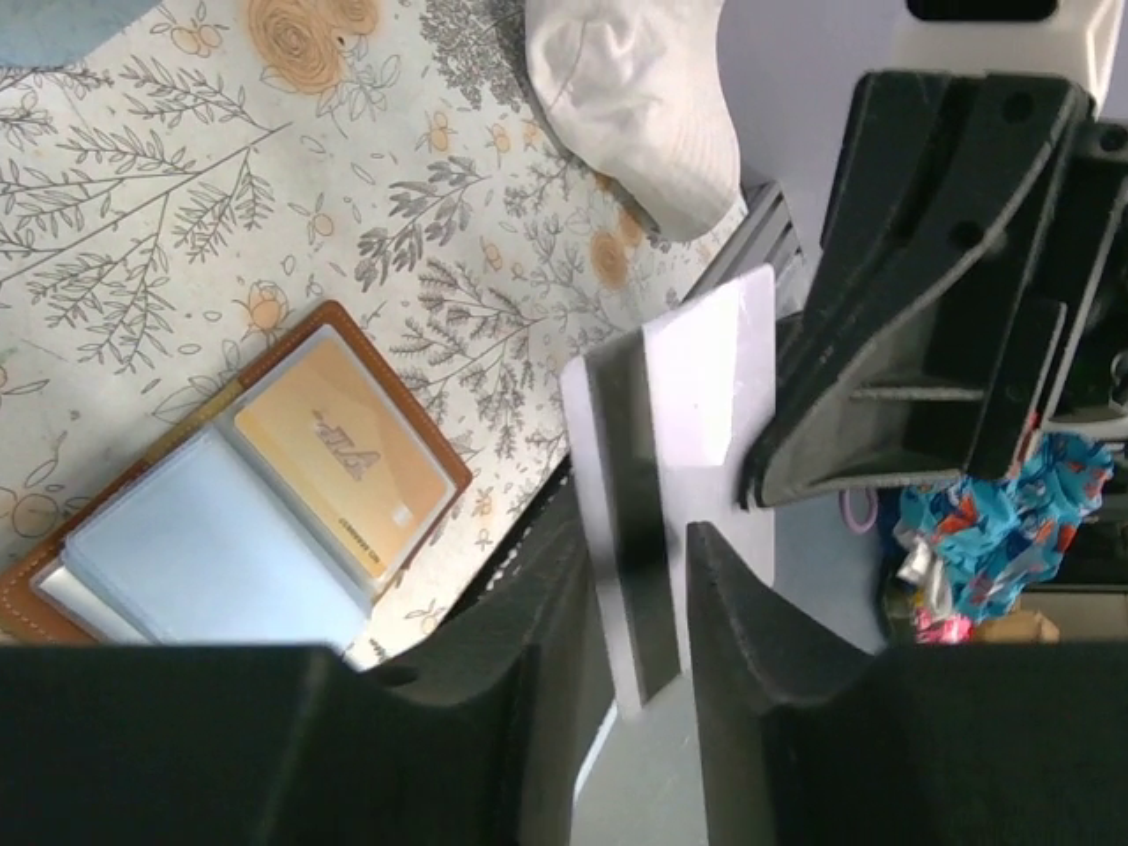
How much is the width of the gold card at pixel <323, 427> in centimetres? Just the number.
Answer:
5.5
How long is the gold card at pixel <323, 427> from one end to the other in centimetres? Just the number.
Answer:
8.8
